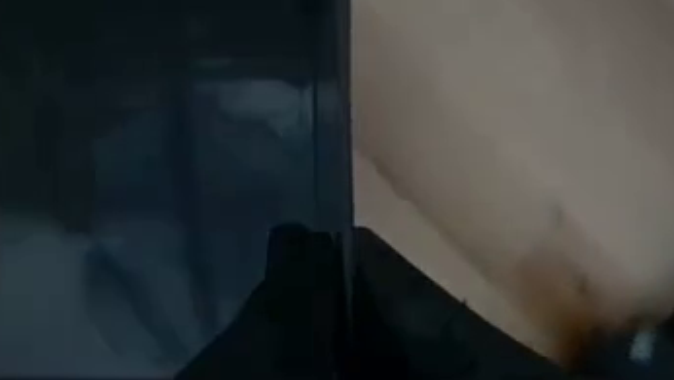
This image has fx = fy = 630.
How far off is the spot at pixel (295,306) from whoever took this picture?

7.5 cm

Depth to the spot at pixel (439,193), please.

29.2 cm

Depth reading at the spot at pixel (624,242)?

30.2 cm

